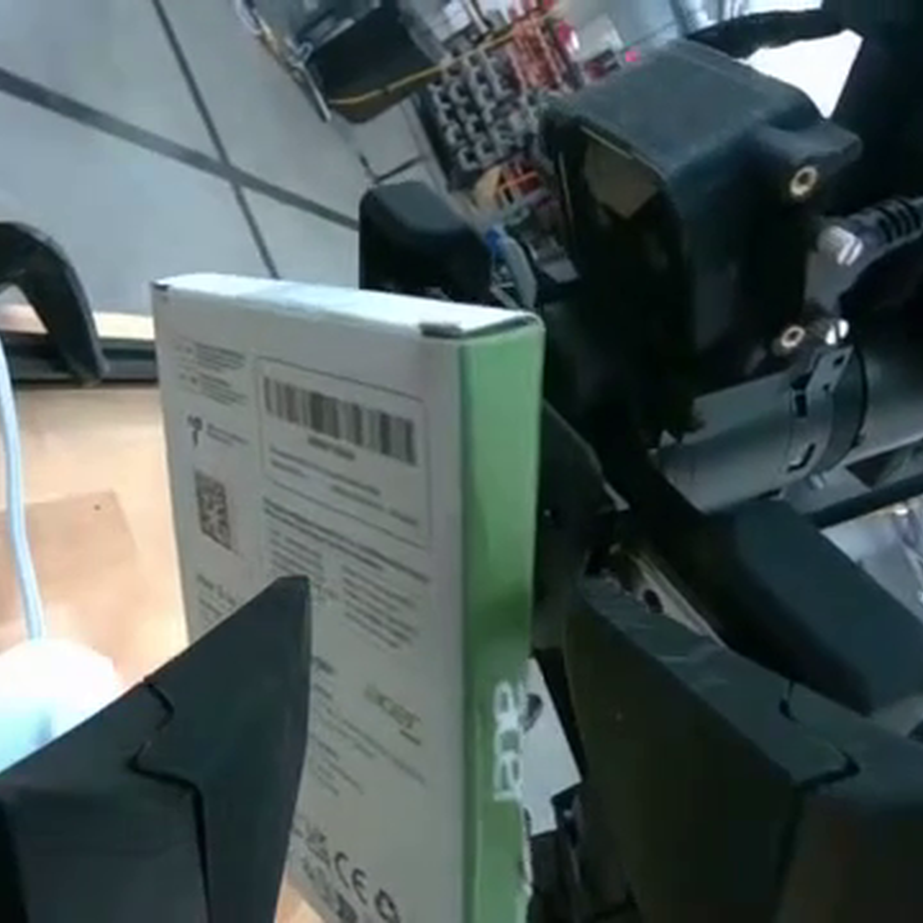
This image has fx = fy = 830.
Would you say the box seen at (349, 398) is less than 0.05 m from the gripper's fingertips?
Yes.
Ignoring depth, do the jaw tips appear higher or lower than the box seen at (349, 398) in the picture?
Lower.
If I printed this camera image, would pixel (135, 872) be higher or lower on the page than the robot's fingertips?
Lower.
